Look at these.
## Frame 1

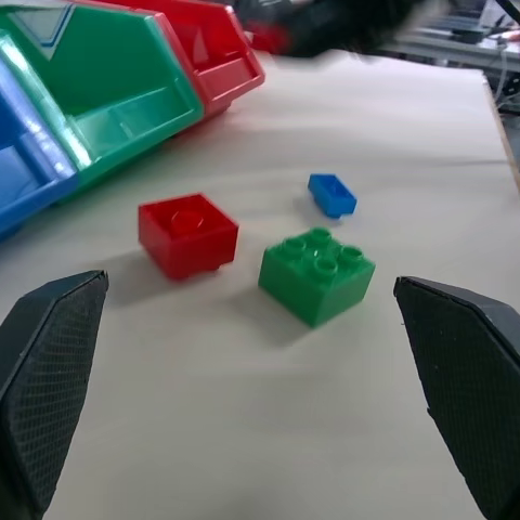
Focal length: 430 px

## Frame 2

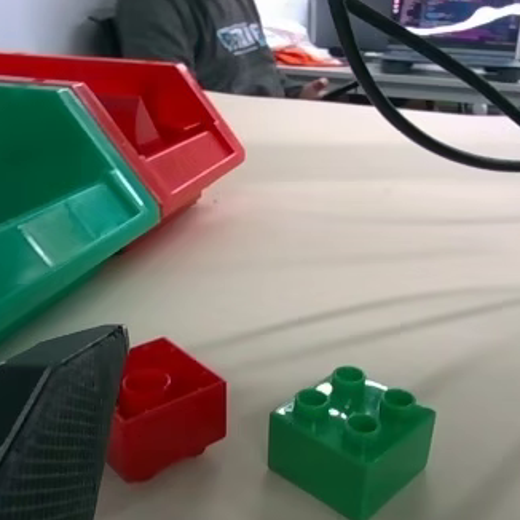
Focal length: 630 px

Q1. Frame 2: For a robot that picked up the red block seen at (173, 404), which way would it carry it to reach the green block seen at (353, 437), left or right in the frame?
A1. Right

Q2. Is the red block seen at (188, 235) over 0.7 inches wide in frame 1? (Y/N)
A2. Y

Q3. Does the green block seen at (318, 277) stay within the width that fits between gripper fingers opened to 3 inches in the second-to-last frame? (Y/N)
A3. Y

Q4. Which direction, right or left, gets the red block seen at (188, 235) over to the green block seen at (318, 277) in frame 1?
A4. Right

